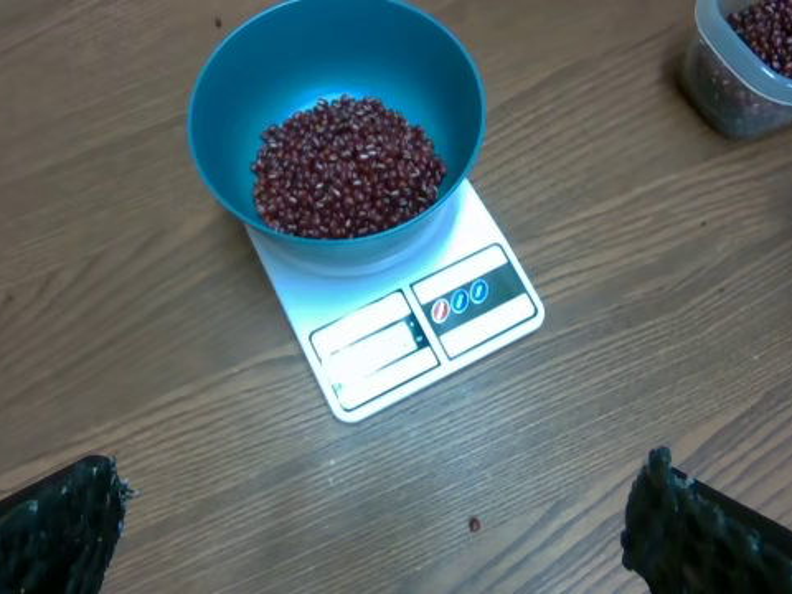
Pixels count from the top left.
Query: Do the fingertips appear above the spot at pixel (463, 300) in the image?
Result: Nope.
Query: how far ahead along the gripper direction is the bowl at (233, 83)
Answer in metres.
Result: Roughly 0.286 metres.
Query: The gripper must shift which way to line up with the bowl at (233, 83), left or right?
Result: Left.
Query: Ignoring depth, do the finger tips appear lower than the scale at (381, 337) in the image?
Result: Yep.
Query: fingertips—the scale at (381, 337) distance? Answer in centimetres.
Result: Roughly 24.9 centimetres.
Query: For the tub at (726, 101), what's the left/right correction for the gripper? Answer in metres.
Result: Right by 0.242 metres.
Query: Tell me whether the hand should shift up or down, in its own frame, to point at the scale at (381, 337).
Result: Down.
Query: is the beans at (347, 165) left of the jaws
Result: Yep.
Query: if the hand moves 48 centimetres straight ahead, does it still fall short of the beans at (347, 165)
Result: Nope.
